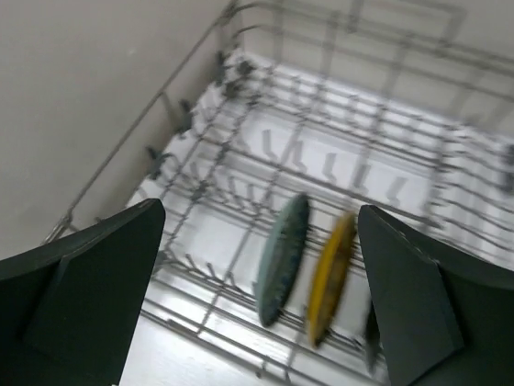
tcp to the yellow plate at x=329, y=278 along the approach axis, how far
=> 0.049 meters
Would a move to the left bring the gripper in line with the yellow plate? Return a boolean.
=> false
